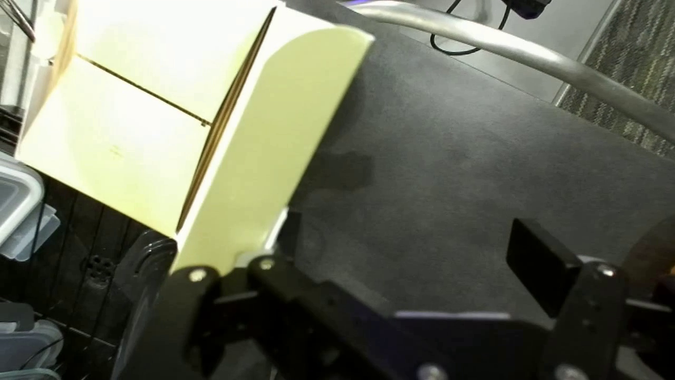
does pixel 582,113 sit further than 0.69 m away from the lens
Yes
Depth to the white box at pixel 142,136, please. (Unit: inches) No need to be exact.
Its depth is about 9 in.
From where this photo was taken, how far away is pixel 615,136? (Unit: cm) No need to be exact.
I'd estimate 36 cm.
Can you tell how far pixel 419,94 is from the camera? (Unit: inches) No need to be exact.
I'd say 14 in.
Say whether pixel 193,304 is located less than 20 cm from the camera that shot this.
Yes
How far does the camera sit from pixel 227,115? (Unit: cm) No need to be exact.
It's 22 cm away.
